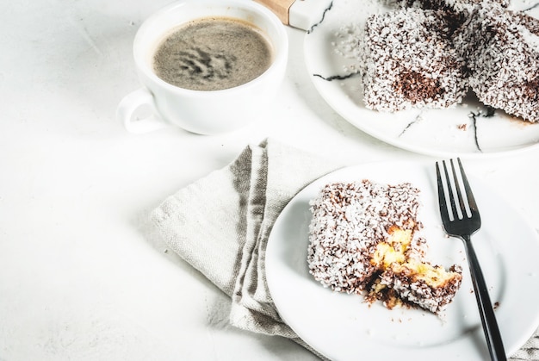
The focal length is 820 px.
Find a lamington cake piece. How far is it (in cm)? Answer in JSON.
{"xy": [376, 245], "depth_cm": 49.3}
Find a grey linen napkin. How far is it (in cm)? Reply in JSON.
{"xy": [239, 226], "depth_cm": 53.6}
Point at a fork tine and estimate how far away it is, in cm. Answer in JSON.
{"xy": [450, 192], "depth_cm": 53.2}
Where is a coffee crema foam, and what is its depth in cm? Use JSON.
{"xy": [213, 54], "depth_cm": 59.8}
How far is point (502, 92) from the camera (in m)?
0.58
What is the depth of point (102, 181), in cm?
57.8
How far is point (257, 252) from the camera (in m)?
0.52
